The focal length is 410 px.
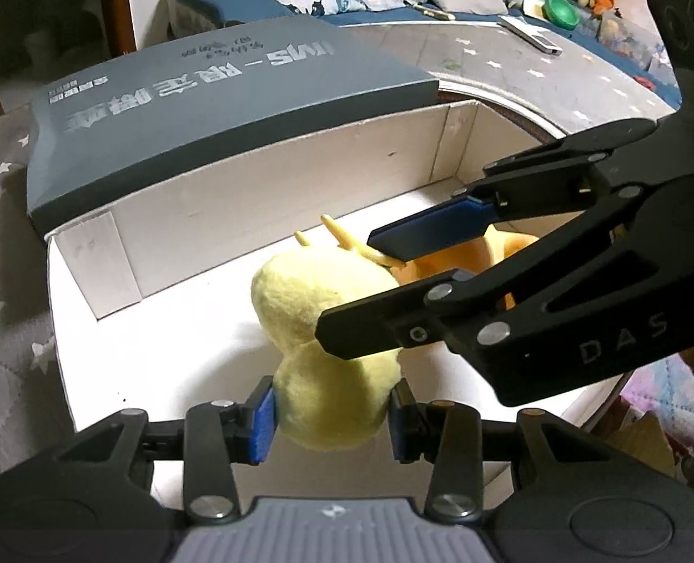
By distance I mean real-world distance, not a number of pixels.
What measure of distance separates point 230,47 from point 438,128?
18.3cm

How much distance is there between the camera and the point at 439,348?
21.1cm

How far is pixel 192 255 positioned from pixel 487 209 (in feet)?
0.507

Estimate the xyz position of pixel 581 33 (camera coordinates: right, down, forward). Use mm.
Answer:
(1645, -1725, 2156)

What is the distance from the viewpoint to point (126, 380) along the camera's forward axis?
0.184 m

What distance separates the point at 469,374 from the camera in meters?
0.203

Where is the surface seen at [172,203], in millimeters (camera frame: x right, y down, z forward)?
(-86, -39, 190)

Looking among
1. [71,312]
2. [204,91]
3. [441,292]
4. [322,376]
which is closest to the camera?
[441,292]

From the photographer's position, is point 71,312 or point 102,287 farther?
point 102,287

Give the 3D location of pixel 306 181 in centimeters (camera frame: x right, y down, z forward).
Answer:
(-2.3, -5.8, 23.2)

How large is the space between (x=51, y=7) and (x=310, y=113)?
3.324 metres

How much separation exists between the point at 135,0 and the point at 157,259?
2011 millimetres

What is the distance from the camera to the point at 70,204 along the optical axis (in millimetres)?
174

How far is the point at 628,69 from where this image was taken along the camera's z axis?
6.044ft

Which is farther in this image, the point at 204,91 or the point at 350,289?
the point at 204,91

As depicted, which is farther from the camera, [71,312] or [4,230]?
[4,230]

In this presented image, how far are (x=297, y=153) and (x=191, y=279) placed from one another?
0.094m

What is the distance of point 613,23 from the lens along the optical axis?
1.959 m

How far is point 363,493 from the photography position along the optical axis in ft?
0.532

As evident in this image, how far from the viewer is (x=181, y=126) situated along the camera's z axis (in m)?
0.209

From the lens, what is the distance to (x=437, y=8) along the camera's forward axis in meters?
1.946

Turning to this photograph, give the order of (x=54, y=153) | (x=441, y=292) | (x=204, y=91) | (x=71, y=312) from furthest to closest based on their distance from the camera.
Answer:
1. (x=204, y=91)
2. (x=54, y=153)
3. (x=71, y=312)
4. (x=441, y=292)

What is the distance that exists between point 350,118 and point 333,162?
0.040m
